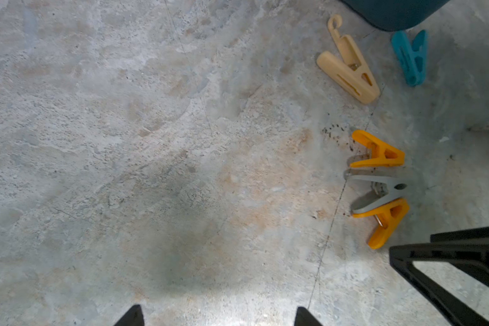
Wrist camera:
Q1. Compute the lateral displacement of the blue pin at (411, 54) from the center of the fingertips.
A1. Right 17.4cm

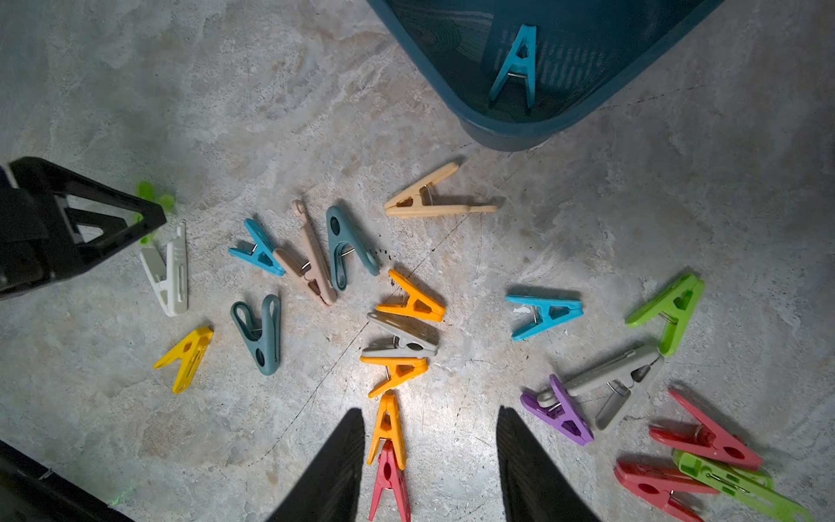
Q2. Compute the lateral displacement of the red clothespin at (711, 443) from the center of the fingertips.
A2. Right 17.5cm

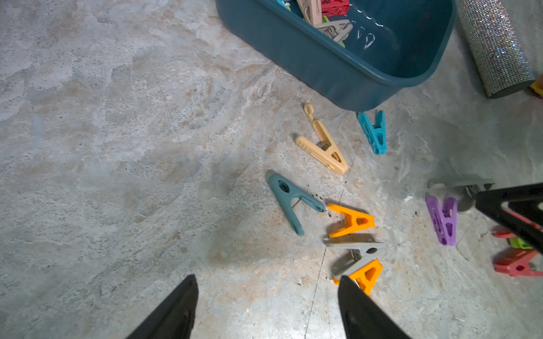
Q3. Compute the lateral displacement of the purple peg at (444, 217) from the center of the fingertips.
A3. Right 19.0cm

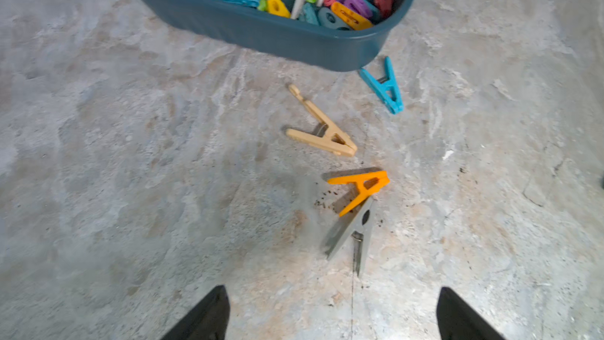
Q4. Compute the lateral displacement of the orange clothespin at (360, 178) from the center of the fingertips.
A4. Right 2.3cm

